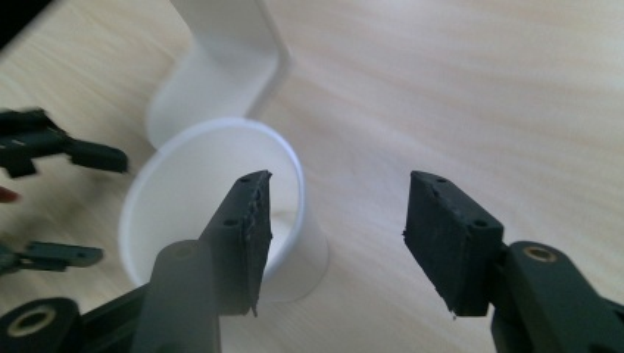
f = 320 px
d_depth(point column 495, row 209, point column 249, row 191) = 0.10 meters
d_depth(point column 515, row 153, point column 610, row 227) = 0.03 meters
d_depth(point column 593, row 36, point column 568, row 215) = 0.04 meters
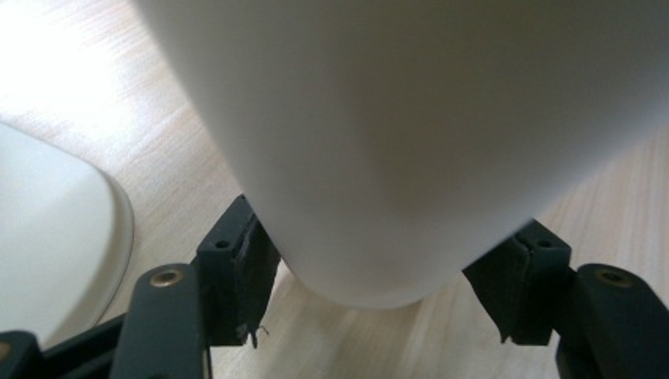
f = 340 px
d_depth(point column 183, row 193, point column 595, row 294) = 0.08 meters
